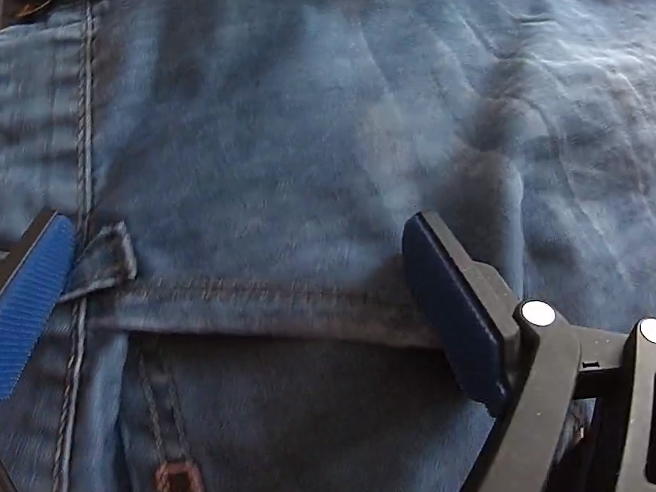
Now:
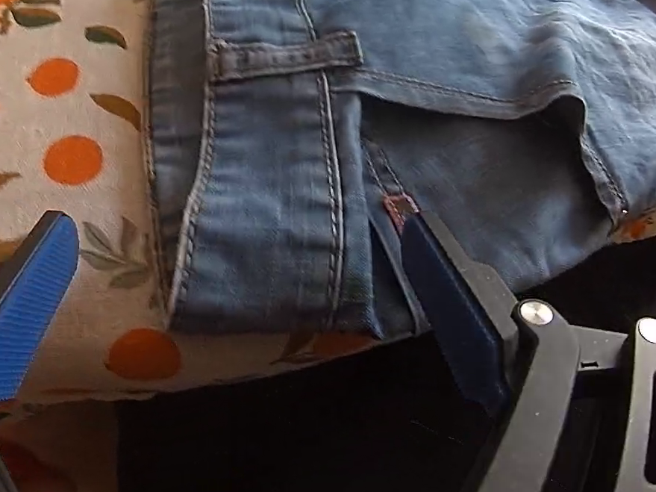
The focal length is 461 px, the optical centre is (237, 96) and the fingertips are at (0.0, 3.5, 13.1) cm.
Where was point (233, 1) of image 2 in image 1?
out of view
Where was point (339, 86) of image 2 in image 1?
[99, 320]
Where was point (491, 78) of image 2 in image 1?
[381, 243]
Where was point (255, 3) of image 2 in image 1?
[23, 164]
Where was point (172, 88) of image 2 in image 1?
out of view
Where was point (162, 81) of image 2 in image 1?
out of view
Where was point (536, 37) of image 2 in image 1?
[481, 133]
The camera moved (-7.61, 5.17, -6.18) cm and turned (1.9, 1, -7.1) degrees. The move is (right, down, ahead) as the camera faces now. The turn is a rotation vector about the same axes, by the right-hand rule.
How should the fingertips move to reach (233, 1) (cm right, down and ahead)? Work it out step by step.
Match in image 1: out of view, so can't triangulate
Estimated depth ≈ 18.4 cm
Right of the camera = (x - centre x) * depth / focal length = (233 - 237) * 18.4 / 461 = -0.2 cm
Down from the camera = (y - centre y) * depth / focal length = (1 - 96) * 18.4 / 461 = -3.8 cm
Offset = (right, down, depth) - fingertips = (-0.2, -3.8, 18.4) - (0.0, 3.5, 13.1) = (-0.2, -7.3, 5.3) cm
Between the fingers? no
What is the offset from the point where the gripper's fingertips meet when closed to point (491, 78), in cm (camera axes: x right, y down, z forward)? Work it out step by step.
Match in image 1: (381, 243)
Lens distortion: large, but it has little effect on this depth
Without the rotation = (381, 243) rotated by (-1.9, -1, 7.1) degrees = (354, 276)
Shift in y = 276 - 78 = 198 px
Pixels from centre = 276 - 96 = 180 px
Depth = (focal length * move down - pixels from centre * move ahead) / shift = (461 * 5.17 - 180 * (-6.18)) / 198 = (2383.37 - (-1112.4)) / 198 = 3495.77 / 198 = 17.7 cm
Right of the camera ≈ 11.0 cm
Down from the camera ≈ -0.8 cm
Offset = (right, down, depth) - fingertips = (11.0, -0.8, 17.7) - (0.0, 3.5, 13.1) = (11.0, -4.3, 4.6) cm
Between the fingers? no
